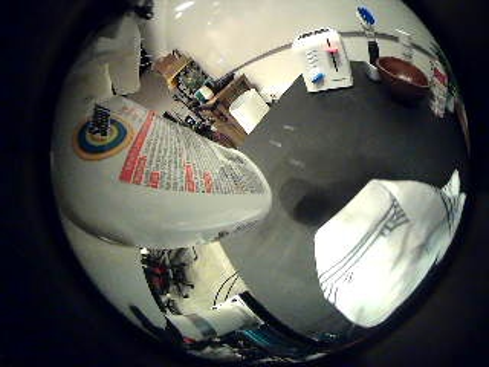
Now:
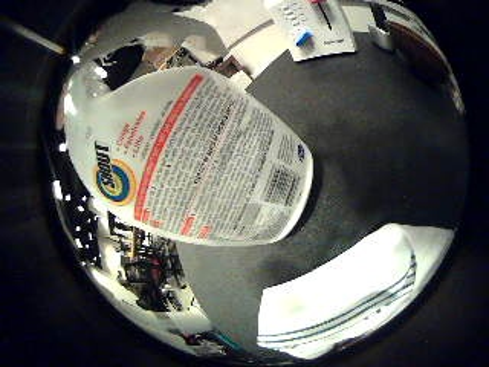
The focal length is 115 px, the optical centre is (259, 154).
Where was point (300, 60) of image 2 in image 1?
[312, 91]
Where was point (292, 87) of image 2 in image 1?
[309, 114]
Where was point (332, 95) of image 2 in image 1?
[335, 121]
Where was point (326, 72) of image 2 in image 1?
[331, 103]
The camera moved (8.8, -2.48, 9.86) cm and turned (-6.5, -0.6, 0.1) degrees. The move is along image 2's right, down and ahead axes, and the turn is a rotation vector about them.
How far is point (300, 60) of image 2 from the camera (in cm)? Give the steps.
In image 1: (312, 91)
Lens distortion: too large to triangulate
Depth by eye ≈ 22.8 cm
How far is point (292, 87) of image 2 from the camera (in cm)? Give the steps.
In image 1: (309, 114)
Lens distortion: too large to triangulate
Depth by eye ≈ 20.3 cm
